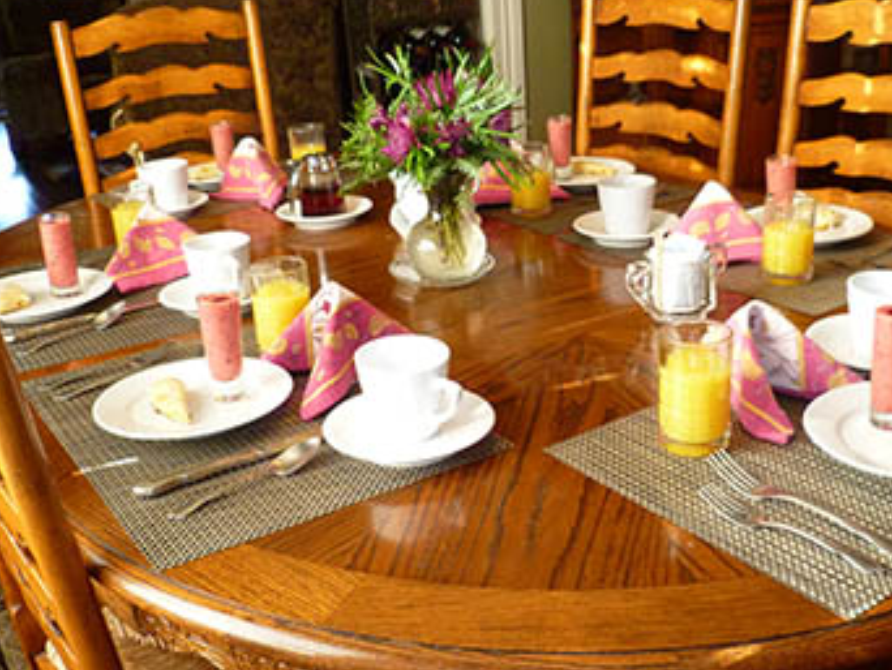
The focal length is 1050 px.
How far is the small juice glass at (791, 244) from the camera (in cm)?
134.5
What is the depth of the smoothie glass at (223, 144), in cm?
190.6
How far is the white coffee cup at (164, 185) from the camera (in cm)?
185.1
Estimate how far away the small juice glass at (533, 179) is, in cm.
175.9
